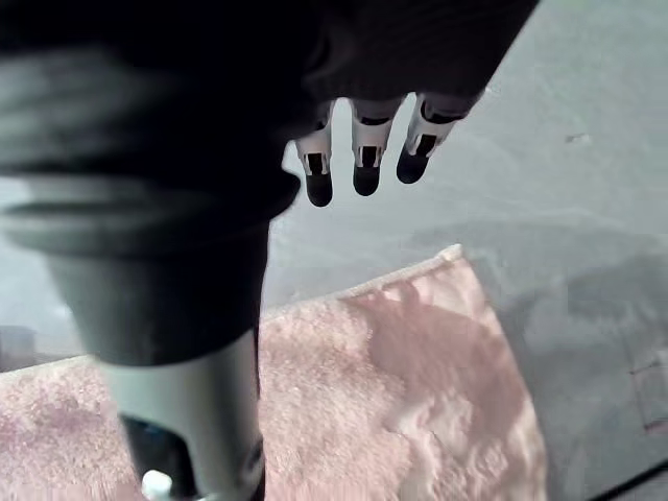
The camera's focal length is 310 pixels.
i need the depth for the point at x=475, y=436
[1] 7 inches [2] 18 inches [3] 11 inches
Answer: 3
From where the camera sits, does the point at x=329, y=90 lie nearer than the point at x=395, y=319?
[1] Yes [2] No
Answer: 1
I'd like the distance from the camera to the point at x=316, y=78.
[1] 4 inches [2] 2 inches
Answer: 2
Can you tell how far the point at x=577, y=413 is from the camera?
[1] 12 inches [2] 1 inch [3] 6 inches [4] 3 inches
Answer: 1
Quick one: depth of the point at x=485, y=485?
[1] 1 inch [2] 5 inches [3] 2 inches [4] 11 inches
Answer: 4
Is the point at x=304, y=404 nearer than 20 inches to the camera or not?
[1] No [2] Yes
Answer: 2
